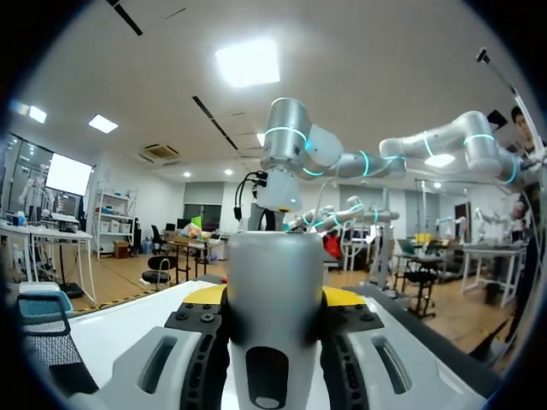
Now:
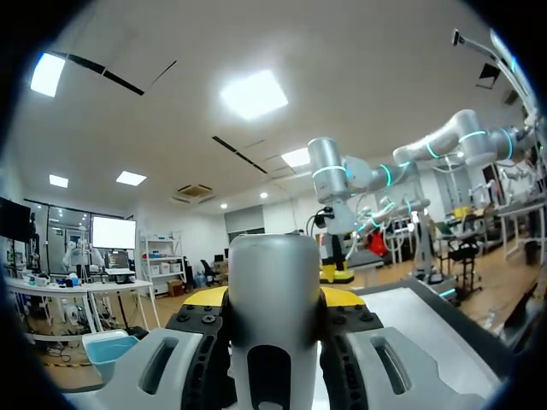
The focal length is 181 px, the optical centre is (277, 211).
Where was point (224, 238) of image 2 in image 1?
[180, 208]
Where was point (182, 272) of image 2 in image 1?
[131, 234]
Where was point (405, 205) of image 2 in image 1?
[372, 212]
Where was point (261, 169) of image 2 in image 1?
[232, 144]
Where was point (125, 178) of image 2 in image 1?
[97, 123]
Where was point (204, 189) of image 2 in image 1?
[171, 151]
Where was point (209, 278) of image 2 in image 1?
[157, 245]
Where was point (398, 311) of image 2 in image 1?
hidden
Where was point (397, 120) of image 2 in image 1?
[384, 132]
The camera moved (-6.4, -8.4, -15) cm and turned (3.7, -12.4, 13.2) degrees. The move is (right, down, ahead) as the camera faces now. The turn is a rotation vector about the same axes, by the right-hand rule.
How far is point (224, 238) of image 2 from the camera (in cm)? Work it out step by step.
Same point in image 1: (180, 208)
Lens distortion: too large to triangulate
Depth ≈ 627.6 cm
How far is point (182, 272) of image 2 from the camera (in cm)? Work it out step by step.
Same point in image 1: (131, 234)
Lens distortion: too large to triangulate
Depth ≈ 426.4 cm
